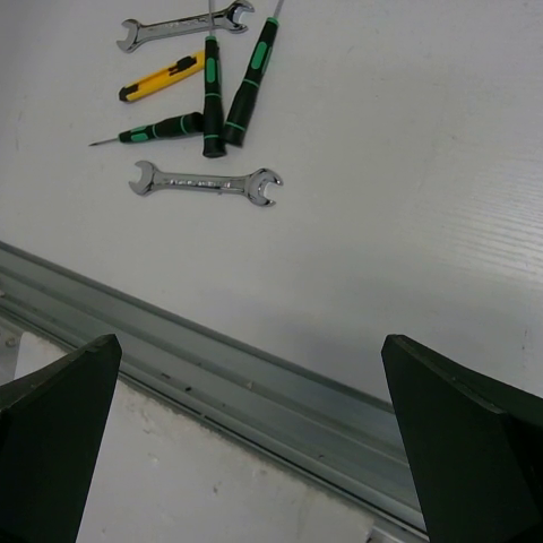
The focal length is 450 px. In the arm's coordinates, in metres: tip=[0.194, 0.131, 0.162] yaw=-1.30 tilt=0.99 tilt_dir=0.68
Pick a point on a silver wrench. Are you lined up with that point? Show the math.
Silver wrench: at (251, 186)
Where the gripper would land if lowered vertically: (386, 314)
Gap right in the image ≈ -0.100 m
Gap up in the image ≈ 0.098 m
Image right, in the arm's axes = (cos(yaw), sin(yaw)) = (cos(-1.30), sin(-1.30)) = (0.267, -0.964)
Image up, in the arm's axes = (-sin(yaw), cos(yaw)) = (0.964, 0.267)
Move = gap right × image right + gap up × image up = -0.100 × (0.267, -0.964) + 0.098 × (0.964, 0.267) = (0.068, 0.123) m
Target = tip + move = (0.194, 0.131) + (0.068, 0.123) = (0.262, 0.254) m
Distance to move = √(0.068² + 0.123²) = 0.141 m
Lined up (within 0.02 m)? 0.141 ≥ 0.02, so no
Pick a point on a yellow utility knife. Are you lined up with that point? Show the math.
Yellow utility knife: at (190, 65)
Where the gripper would land if lowered vertically: (386, 314)
Gap right in the image ≈ -0.158 m
Gap up in the image ≈ 0.209 m
Image right, in the arm's axes = (cos(yaw), sin(yaw)) = (cos(-1.30), sin(-1.30)) = (0.267, -0.964)
Image up, in the arm's axes = (-sin(yaw), cos(yaw)) = (0.964, 0.267)
Move = gap right × image right + gap up × image up = -0.158 × (0.267, -0.964) + 0.209 × (0.964, 0.267) = (0.159, 0.208) m
Target = tip + move = (0.194, 0.131) + (0.159, 0.208) = (0.353, 0.339) m
Distance to move = √(0.159² + 0.208²) = 0.262 m
Lined up (within 0.02 m)? 0.262 ≥ 0.02, so no
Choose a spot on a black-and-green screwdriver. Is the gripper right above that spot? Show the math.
Black-and-green screwdriver: at (243, 104)
Where the gripper would land if lowered vertically: (386, 314)
Gap right in the image ≈ -0.102 m
Gap up in the image ≈ 0.160 m
Image right, in the arm's axes = (cos(yaw), sin(yaw)) = (cos(-1.30), sin(-1.30)) = (0.267, -0.964)
Image up, in the arm's axes = (-sin(yaw), cos(yaw)) = (0.964, 0.267)
Move = gap right × image right + gap up × image up = -0.102 × (0.267, -0.964) + 0.160 × (0.964, 0.267) = (0.127, 0.141) m
Target = tip + move = (0.194, 0.131) + (0.127, 0.141) = (0.321, 0.272) m
Distance to move = √(0.127² + 0.141²) = 0.190 m
Lined up (within 0.02 m)? 0.190 ≥ 0.02, so no
